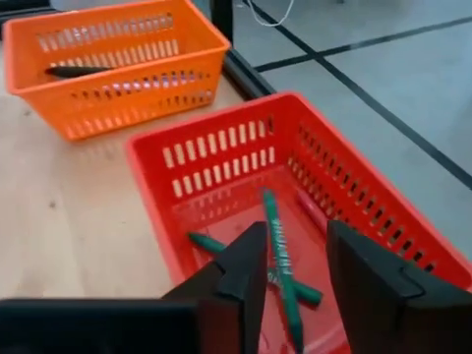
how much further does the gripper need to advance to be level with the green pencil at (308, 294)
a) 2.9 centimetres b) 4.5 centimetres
b
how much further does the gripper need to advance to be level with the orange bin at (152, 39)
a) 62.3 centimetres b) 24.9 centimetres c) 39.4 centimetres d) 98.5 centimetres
b
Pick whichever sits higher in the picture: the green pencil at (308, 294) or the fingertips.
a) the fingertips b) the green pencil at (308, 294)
a
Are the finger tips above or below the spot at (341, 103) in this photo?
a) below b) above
a
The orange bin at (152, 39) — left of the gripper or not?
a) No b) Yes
b
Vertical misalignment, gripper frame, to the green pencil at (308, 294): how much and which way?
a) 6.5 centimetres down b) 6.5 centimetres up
a
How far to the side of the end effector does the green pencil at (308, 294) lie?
1.3 centimetres right.
